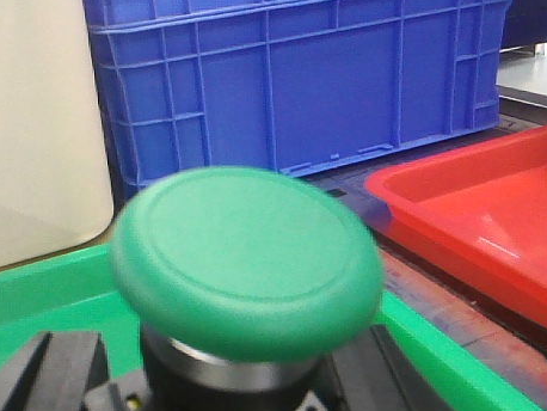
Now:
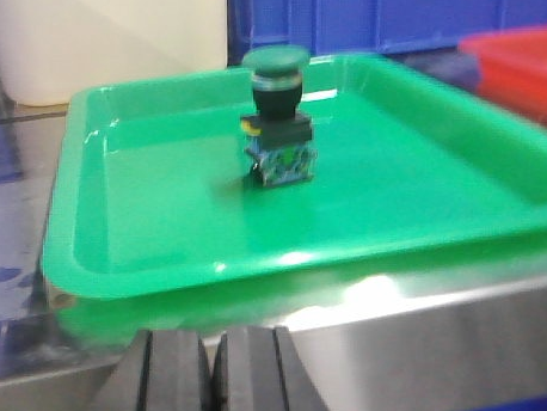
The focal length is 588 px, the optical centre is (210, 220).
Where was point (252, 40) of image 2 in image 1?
[139, 184]
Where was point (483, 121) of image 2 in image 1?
[426, 353]
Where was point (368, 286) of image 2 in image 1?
out of view
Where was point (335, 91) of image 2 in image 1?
hidden
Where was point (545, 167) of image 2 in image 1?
out of view
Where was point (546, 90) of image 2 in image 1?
[473, 261]
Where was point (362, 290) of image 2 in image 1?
out of view
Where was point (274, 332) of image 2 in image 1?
out of view
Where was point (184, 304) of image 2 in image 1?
out of view
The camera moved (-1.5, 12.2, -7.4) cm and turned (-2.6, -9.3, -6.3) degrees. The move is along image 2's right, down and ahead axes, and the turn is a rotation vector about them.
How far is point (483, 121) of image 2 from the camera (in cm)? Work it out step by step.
Match in image 1: (426, 353)
Lens distortion: small
Corrected for the turn = (426, 353) rotated by (2.6, 9.3, 6.3) degrees = (523, 364)
Disparity in y = 364 − 121 = 243 px
Pixels from centre = 364 − 220 = 144 px
Depth = (focal length × move down − pixels from centre × move ahead) / disparity = (588 × 12.2 − 144 × (-7.4)) / 243 = (7173.6 − (-1065.6)) / 243 = 8239.2 / 243 = 33.9 cm
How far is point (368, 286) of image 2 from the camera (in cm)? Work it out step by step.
Match in image 1: out of view, so can't triangulate
Depth ≈ 21.7 cm
